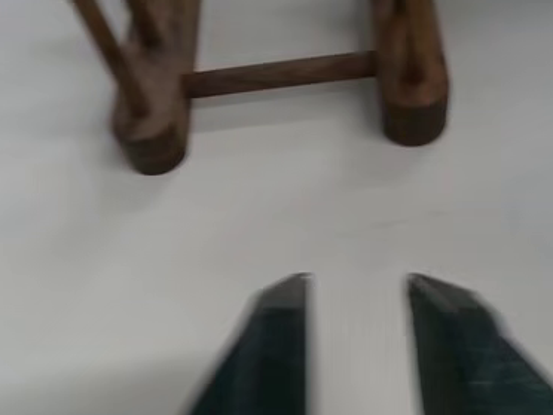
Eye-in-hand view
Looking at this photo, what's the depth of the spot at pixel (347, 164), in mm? 219 mm
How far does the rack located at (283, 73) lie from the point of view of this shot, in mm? 237 mm
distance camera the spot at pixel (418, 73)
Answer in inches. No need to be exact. 8 in
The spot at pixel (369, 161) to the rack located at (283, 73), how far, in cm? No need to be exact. 5 cm
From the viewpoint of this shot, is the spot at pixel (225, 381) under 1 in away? no
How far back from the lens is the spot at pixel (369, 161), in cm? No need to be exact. 22 cm
